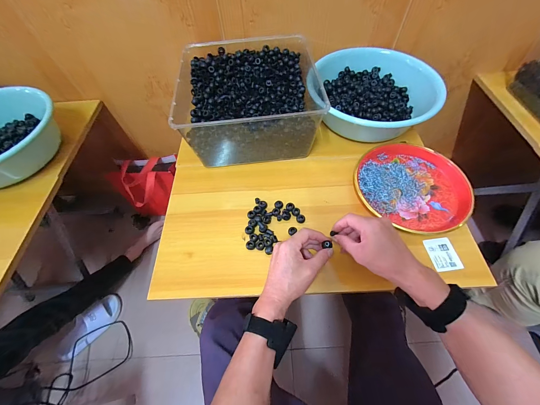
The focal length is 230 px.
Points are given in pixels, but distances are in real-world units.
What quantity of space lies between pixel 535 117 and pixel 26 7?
1.182 m

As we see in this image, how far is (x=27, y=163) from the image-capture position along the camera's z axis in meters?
0.542

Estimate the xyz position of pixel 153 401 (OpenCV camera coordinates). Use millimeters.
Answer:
(-354, 606, 714)

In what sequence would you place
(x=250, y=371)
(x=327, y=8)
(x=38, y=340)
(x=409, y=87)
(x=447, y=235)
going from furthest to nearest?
1. (x=38, y=340)
2. (x=409, y=87)
3. (x=327, y=8)
4. (x=447, y=235)
5. (x=250, y=371)

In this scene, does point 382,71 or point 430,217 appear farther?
point 382,71

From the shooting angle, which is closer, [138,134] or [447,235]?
[447,235]

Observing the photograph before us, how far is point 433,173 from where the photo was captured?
506 millimetres

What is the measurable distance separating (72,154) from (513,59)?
114.7cm

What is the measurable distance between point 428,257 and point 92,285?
97.6 cm

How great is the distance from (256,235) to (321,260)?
5.30 inches

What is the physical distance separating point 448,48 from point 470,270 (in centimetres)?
57.9

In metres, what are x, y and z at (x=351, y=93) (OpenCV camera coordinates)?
(0.201, -0.271, 0.582)

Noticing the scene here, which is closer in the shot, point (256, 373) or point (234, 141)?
point (256, 373)

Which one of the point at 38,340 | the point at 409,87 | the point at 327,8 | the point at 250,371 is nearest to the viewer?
the point at 250,371

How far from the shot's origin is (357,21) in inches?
21.38

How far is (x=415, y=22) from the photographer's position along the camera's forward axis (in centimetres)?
55.0

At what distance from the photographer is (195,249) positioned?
449 millimetres

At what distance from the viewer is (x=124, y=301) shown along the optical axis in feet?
2.746

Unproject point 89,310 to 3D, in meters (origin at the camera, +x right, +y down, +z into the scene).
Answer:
(-0.596, 0.356, 0.774)

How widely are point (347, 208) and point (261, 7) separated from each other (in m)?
0.469

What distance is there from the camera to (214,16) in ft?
1.709

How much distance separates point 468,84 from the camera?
679 millimetres

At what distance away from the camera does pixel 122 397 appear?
0.692 m
